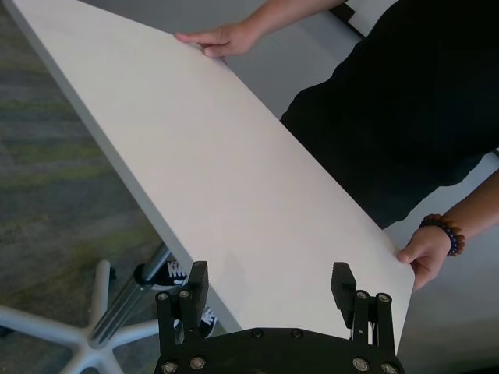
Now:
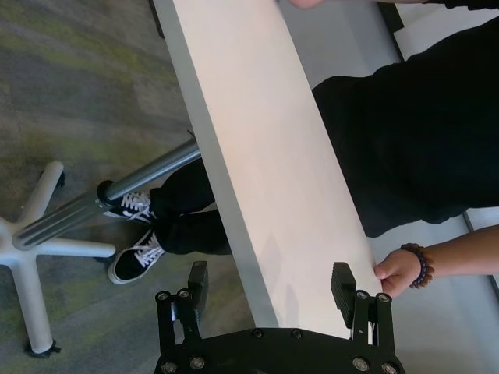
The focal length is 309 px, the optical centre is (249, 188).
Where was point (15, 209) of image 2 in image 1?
[84, 314]
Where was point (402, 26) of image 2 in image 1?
[353, 12]
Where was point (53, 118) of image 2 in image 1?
[89, 225]
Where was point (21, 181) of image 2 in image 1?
[81, 289]
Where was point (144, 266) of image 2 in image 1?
[210, 324]
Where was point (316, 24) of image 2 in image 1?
[276, 45]
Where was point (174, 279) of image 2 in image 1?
hidden
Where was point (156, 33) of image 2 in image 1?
hidden
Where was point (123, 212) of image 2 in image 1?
[174, 281]
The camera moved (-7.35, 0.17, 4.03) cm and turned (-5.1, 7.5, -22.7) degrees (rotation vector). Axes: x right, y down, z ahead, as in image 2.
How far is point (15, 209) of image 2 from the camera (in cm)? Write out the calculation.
Same point in image 1: (84, 314)
Lens distortion: small
With the camera's turn undone = (84, 314) rotated by (5.1, -7.5, 22.7) degrees = (-1, 208)
Parallax in x = -1 - 15 = -16 px
Pixels from centre = -1 - 249 = -250 px
Depth = (focal length * move right - pixels from centre * move ahead) / parallax = (309 * (-7.35) - (-250) * 4.03) / (-16) = (-2271.15 - (-1007.5)) / (-16) = -1263.65 / (-16) = 79.0 cm
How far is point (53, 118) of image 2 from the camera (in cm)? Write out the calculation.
Same point in image 1: (89, 225)
Lens distortion: small
With the camera's turn undone = (89, 225) rotated by (5.1, -7.5, 22.7) degrees = (38, 122)
Parallax in x = 38 - 53 = -15 px
Pixels from centre = 38 - 249 = -211 px
Depth = (focal length * move right - pixels from centre * move ahead) / parallax = (309 * (-7.35) - (-211) * 4.03) / (-15) = (-2271.15 - (-850.33)) / (-15) = -1420.82 / (-15) = 94.7 cm
